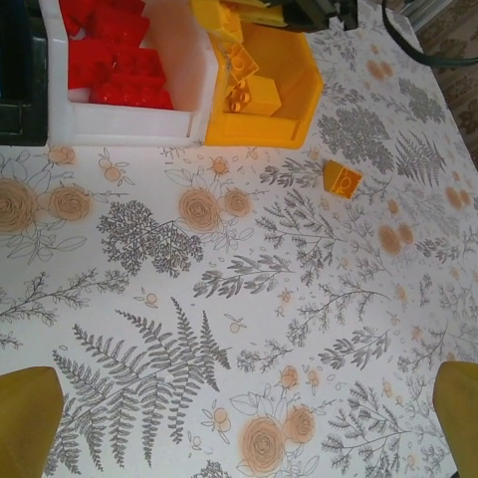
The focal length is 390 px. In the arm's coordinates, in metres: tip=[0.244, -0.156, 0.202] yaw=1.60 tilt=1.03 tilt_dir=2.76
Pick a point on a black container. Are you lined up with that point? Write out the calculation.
Black container: at (14, 119)
Going straight down, the gripper lands at: (80, 409)
Gap right in the image ≈ -0.074 m
Gap up in the image ≈ 0.159 m
Image right, in the arm's axes = (cos(yaw), sin(yaw)) = (cos(1.60), sin(1.60)) = (-0.029, 1.000)
Image up, in the arm's axes = (-sin(yaw), cos(yaw)) = (-1.000, -0.029)
Move = gap right · image right + gap up · image up = -0.074 · (-0.029, 1.000) + 0.159 · (-1.000, -0.029) = (-0.157, -0.079) m
Target = tip + move = (0.244, -0.156) + (-0.157, -0.079) = (0.087, -0.235) m
Distance to move = √((-0.157)² + (-0.079)²) = 0.176 m
Lined up (within 0.02 m)? 0.176 ≥ 0.02, so no
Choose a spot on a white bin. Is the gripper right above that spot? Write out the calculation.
White bin: at (180, 42)
Going straight down, the gripper lands at: (80, 409)
Gap right in the image ≈ 0.020 m
Gap up in the image ≈ 0.272 m
Image right, in the arm's axes = (cos(yaw), sin(yaw)) = (cos(1.60), sin(1.60)) = (-0.029, 1.000)
Image up, in the arm's axes = (-sin(yaw), cos(yaw)) = (-1.000, -0.029)
Move = gap right · image right + gap up · image up = 0.020 · (-0.029, 1.000) + 0.272 · (-1.000, -0.029) = (-0.273, 0.012) m
Target = tip + move = (0.244, -0.156) + (-0.273, 0.012) = (-0.029, -0.144) m
Distance to move = √((-0.273)² + 0.012²) = 0.273 m
Lined up (within 0.02 m)? 0.273 ≥ 0.02, so no
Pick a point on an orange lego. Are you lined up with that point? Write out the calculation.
Orange lego: at (342, 181)
Going straight down, the gripper lands at: (80, 409)
Gap right in the image ≈ 0.242 m
Gap up in the image ≈ 0.241 m
Image right, in the arm's axes = (cos(yaw), sin(yaw)) = (cos(1.60), sin(1.60)) = (-0.029, 1.000)
Image up, in the arm's axes = (-sin(yaw), cos(yaw)) = (-1.000, -0.029)
Move = gap right · image right + gap up · image up = 0.242 · (-0.029, 1.000) + 0.241 · (-1.000, -0.029) = (-0.248, 0.235) m
Target = tip + move = (0.244, -0.156) + (-0.248, 0.235) = (-0.004, 0.079) m
Distance to move = √((-0.248)² + 0.235²) = 0.342 m
Lined up (within 0.02 m)? 0.342 ≥ 0.02, so no
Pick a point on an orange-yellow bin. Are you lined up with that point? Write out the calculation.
Orange-yellow bin: at (282, 54)
Going straight down, the gripper lands at: (80, 409)
Gap right in the image ≈ 0.131 m
Gap up in the image ≈ 0.332 m
Image right, in the arm's axes = (cos(yaw), sin(yaw)) = (cos(1.60), sin(1.60)) = (-0.029, 1.000)
Image up, in the arm's axes = (-sin(yaw), cos(yaw)) = (-1.000, -0.029)
Move = gap right · image right + gap up · image up = 0.131 · (-0.029, 1.000) + 0.332 · (-1.000, -0.029) = (-0.336, 0.121) m
Target = tip + move = (0.244, -0.156) + (-0.336, 0.121) = (-0.092, -0.035) m
Distance to move = √((-0.336)² + 0.121²) = 0.357 m
Lined up (within 0.02 m)? 0.357 ≥ 0.02, so no
